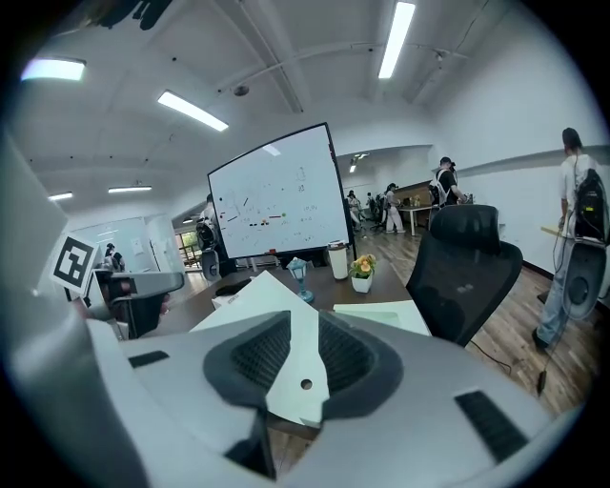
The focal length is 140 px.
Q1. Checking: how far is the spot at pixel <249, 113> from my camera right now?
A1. 250.5 centimetres.

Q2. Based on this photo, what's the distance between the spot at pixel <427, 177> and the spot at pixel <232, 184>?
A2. 409.8 centimetres.

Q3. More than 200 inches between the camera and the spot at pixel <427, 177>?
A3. No.

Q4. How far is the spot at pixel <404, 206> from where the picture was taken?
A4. 398.8 centimetres.

